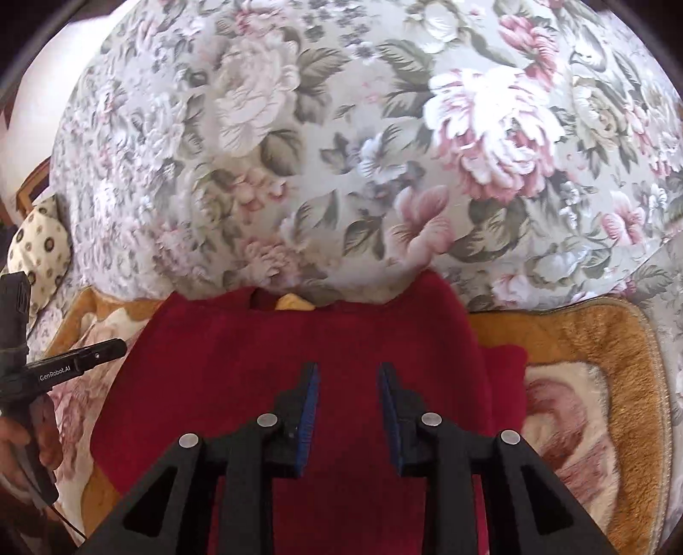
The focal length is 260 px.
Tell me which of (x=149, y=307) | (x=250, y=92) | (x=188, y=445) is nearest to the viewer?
(x=188, y=445)

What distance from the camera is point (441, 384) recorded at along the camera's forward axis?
151 mm

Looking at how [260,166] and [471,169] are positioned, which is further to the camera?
[260,166]

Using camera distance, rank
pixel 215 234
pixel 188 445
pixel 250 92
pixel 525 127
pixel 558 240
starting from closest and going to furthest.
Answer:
1. pixel 188 445
2. pixel 525 127
3. pixel 558 240
4. pixel 250 92
5. pixel 215 234

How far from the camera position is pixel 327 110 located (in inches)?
7.15

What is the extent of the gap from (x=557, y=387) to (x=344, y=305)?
20.8 cm

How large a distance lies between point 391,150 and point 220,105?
19.2 centimetres

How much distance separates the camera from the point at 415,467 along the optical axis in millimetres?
64

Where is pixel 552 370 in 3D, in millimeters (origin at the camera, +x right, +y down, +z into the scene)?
(170, 55, 160)

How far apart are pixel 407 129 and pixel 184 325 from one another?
278 mm

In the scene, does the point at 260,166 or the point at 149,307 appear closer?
the point at 260,166

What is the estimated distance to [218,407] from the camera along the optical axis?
0.175 meters

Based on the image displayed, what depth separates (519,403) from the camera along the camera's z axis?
13.3 centimetres

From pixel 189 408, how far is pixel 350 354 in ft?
0.458

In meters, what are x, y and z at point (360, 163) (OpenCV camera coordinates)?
(0.013, -0.113, 0.192)

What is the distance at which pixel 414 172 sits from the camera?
0.183 metres

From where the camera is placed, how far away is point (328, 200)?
212 millimetres

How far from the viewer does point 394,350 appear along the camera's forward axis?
0.183 m

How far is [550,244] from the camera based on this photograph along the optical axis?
16.5 centimetres

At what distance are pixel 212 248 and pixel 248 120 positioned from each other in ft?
0.484

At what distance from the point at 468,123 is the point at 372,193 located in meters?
0.101

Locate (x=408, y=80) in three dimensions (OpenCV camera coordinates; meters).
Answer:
(0.052, -0.180, 0.152)

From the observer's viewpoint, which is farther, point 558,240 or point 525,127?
point 558,240
